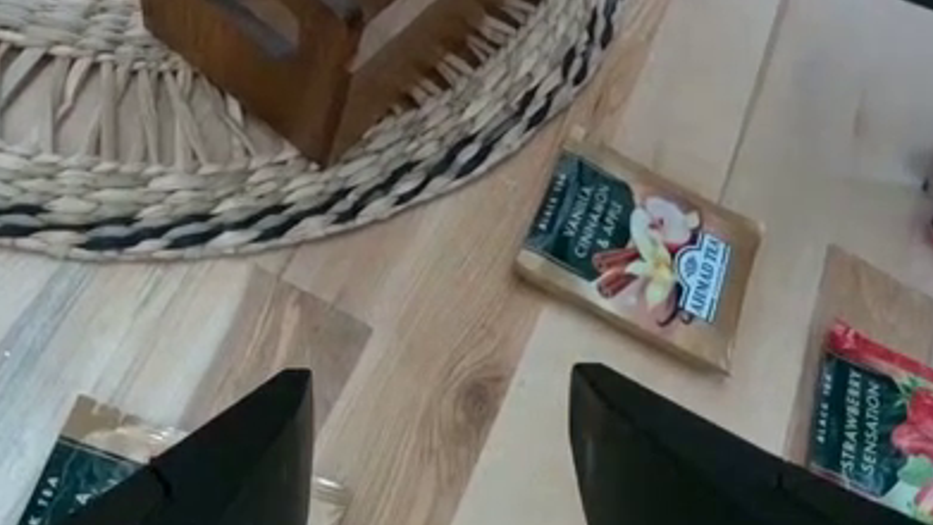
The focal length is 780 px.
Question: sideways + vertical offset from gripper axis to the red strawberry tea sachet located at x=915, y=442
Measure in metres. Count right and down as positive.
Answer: (0.162, 0.081)

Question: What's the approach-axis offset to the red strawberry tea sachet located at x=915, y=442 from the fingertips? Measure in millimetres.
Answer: 116

